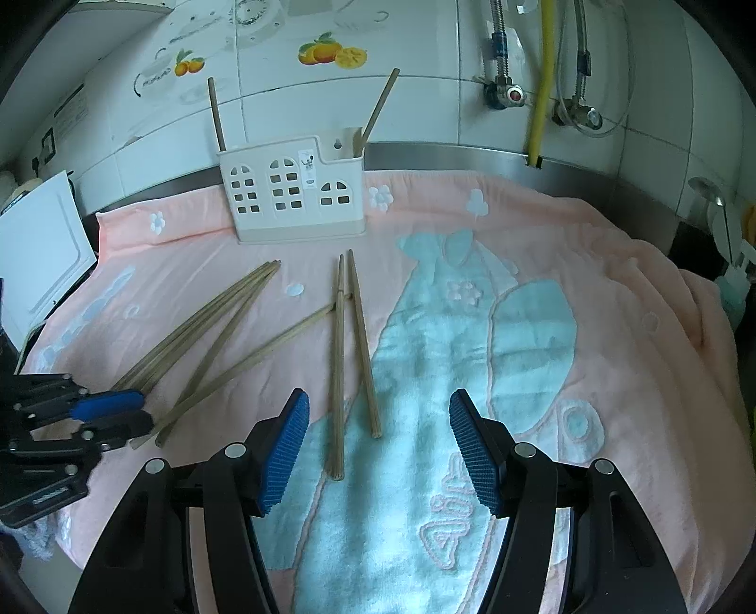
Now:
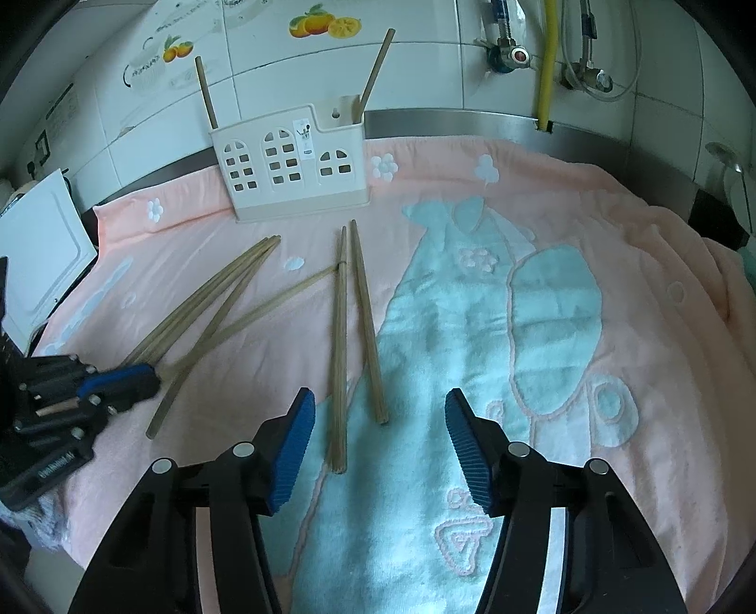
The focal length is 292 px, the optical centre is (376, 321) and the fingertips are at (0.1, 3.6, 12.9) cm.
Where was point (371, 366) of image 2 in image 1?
[367, 387]
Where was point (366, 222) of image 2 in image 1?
[362, 252]
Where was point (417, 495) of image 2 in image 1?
[405, 499]
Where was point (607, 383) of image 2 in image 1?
[576, 407]
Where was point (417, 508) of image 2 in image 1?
[405, 510]
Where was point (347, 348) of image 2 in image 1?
[344, 371]
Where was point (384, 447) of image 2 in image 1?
[377, 458]
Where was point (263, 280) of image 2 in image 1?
[266, 303]
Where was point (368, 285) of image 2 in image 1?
[364, 313]
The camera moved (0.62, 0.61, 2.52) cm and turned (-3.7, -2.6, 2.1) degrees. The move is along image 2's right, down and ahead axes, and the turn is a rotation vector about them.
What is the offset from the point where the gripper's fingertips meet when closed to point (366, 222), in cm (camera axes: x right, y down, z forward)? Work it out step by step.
In image 1: (362, 252)
Lens distortion: too large to triangulate
Depth ≈ 31.3 cm
Right of the camera ≈ -1.2 cm
Down from the camera ≈ -11.0 cm
Offset = (right, down, depth) - fingertips = (-1.2, -11.0, 31.3) - (0.1, 3.6, 12.9) = (-1.3, -14.6, 18.4) cm
Would closing now pinch that exact spot? no
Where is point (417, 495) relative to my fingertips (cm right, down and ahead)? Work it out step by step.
In image 1: (405, 499)
Lens distortion: too large to triangulate
Depth ≈ 11.9 cm
Right of the camera ≈ 1.9 cm
Down from the camera ≈ 8.3 cm
Offset = (right, down, depth) - fingertips = (1.9, 8.3, 11.9) - (0.1, 3.6, 12.9) = (1.8, 4.7, -1.0) cm
Would closing now pinch that exact spot? no
